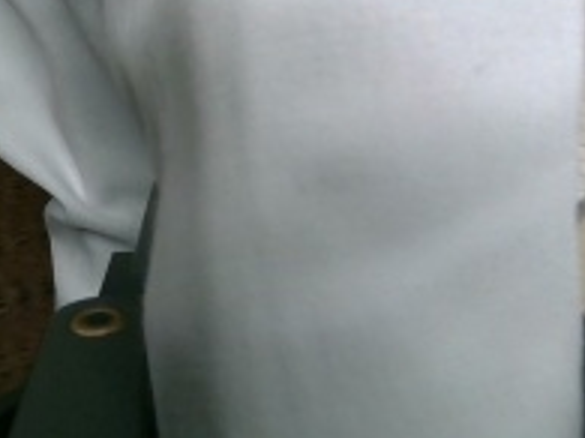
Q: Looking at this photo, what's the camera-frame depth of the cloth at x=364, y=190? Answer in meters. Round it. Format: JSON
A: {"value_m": 0.05}
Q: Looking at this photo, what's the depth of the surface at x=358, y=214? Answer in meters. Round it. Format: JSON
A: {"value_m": 0.05}
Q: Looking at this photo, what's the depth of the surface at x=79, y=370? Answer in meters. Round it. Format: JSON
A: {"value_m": 0.08}
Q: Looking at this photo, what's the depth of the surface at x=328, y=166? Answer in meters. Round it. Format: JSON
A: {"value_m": 0.05}
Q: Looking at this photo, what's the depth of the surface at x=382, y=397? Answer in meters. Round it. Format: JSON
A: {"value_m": 0.06}
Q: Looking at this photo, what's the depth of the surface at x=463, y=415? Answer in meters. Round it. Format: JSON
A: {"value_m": 0.06}
